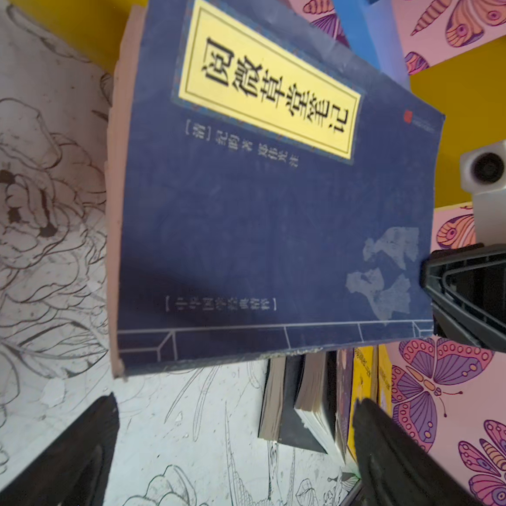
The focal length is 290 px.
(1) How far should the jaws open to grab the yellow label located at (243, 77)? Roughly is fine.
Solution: about 3 centimetres
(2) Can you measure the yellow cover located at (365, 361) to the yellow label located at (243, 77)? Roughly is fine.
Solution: about 52 centimetres
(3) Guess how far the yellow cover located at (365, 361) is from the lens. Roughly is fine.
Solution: about 51 centimetres
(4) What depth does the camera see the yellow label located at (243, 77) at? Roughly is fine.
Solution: about 11 centimetres
